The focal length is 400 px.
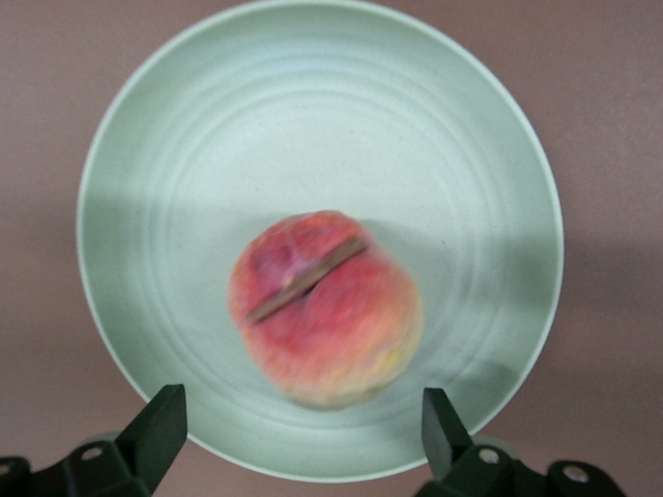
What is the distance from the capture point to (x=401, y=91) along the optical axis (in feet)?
0.596

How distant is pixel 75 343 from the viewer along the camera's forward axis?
24.3 centimetres

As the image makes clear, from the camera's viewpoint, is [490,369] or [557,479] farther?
[490,369]

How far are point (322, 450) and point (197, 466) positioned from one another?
0.086 m

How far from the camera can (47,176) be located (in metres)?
0.227

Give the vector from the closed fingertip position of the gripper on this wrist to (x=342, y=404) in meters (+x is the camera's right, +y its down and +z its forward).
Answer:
(0.014, 0.007, 0.010)

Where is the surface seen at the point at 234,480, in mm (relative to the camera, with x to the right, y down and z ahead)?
(-61, 140, 242)

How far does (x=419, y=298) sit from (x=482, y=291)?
32mm

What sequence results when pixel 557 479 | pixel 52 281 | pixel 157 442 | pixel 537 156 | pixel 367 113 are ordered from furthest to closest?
pixel 52 281, pixel 367 113, pixel 537 156, pixel 157 442, pixel 557 479

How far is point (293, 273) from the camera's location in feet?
0.558

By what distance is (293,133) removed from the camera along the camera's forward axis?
19.7 centimetres

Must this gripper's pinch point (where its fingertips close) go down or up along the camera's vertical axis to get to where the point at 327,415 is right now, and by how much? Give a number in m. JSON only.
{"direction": "down", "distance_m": 0.031}

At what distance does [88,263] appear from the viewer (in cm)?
19.8

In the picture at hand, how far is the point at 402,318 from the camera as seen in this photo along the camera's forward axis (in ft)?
0.566

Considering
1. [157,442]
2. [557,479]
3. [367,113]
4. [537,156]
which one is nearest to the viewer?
[557,479]

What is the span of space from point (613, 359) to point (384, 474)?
127 millimetres

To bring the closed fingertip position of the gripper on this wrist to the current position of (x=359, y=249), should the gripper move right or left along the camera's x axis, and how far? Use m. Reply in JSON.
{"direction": "right", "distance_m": 0.022}

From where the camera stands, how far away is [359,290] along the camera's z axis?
16.8 cm

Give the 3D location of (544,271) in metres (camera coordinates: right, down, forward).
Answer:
(0.093, 0.010, 0.176)

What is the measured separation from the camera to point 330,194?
200 mm

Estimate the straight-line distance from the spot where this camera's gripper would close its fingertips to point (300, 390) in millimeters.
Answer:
8

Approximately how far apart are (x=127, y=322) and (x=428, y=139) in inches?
7.18

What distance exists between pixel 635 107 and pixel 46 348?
343mm

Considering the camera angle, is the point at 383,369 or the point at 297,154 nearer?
the point at 383,369

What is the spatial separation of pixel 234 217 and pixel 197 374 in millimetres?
92

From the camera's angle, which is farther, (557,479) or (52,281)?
(52,281)

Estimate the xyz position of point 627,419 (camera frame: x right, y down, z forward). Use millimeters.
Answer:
(145, 84, 197)
